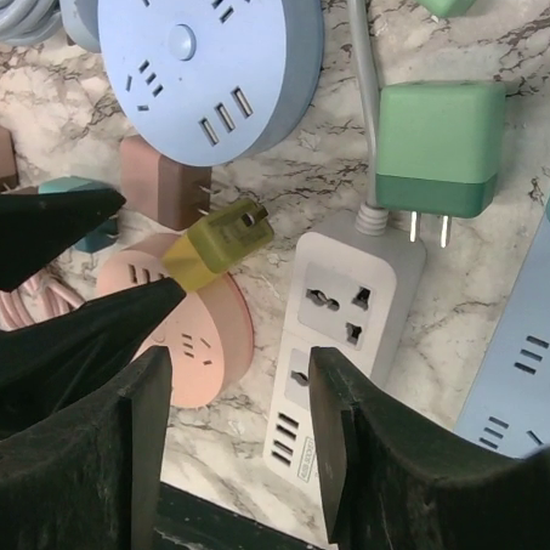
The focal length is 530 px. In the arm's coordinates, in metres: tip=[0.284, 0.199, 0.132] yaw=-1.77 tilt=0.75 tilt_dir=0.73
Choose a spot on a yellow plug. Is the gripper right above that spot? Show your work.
Yellow plug: pixel (225, 238)
Spot straight below the gripper: (376, 259)
Offset right in the image ≈ -0.075 m
Offset up in the image ≈ -0.006 m (measured in the arm's xy plane; from this camera angle, the point appears above the landing spot)
Image right, in the arm's axes = (cos(yaw), sin(yaw)) = (cos(-1.77), sin(-1.77)) = (-0.198, -0.980)
Image up, in the arm's axes = (-sin(yaw), cos(yaw)) = (0.980, -0.198)
Move = offset right × image right + offset up × image up = -0.075 × (-0.198, -0.980) + (-0.006) × (0.980, -0.198) = (0.009, 0.075) m
Target = tip + move = (0.284, 0.199) + (0.009, 0.075) = (0.293, 0.274) m
Length of the move = √(0.009² + 0.075²) = 0.076 m
Lined up (within 0.02 m)? 0.076 ≥ 0.02, so no
